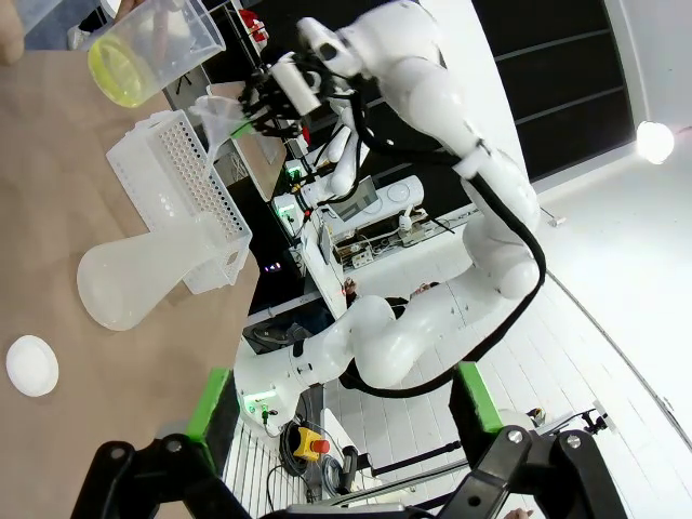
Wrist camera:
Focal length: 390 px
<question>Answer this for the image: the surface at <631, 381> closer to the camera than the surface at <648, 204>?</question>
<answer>yes</answer>
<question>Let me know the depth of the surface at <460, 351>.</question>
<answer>11.0 ft</answer>
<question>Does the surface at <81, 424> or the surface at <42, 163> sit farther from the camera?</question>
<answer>the surface at <42, 163></answer>
